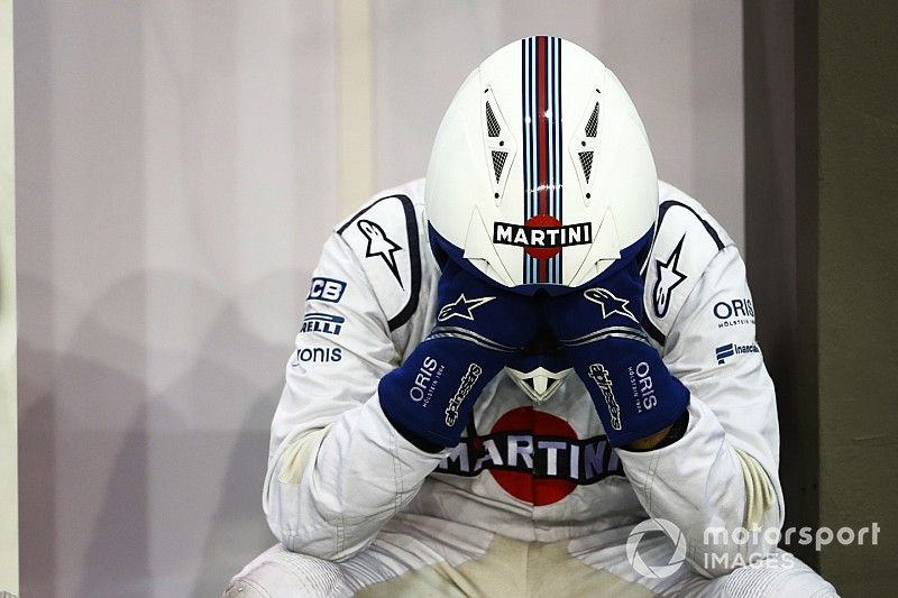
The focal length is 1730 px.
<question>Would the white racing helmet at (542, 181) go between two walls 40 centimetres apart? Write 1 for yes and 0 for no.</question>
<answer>1</answer>
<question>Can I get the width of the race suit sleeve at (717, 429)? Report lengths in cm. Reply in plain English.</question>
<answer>Roughly 18 centimetres.</answer>
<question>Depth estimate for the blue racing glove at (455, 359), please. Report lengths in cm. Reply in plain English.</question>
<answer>Roughly 183 centimetres.</answer>
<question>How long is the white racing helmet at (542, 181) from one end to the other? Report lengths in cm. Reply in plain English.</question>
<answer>It's 39 centimetres long.</answer>
